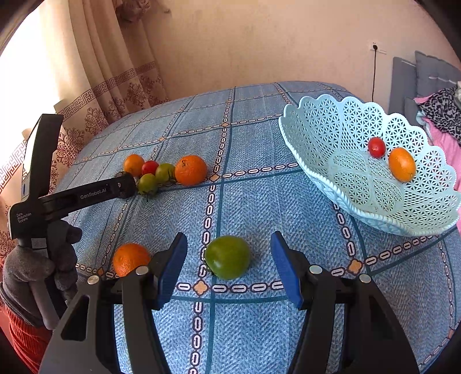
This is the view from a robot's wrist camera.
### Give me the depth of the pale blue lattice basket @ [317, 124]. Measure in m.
~0.19 m

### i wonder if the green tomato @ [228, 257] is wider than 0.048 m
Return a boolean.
false

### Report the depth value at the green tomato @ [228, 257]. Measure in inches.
~5 in

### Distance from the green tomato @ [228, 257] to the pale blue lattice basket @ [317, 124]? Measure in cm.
~19 cm

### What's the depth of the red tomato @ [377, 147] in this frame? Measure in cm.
~16 cm

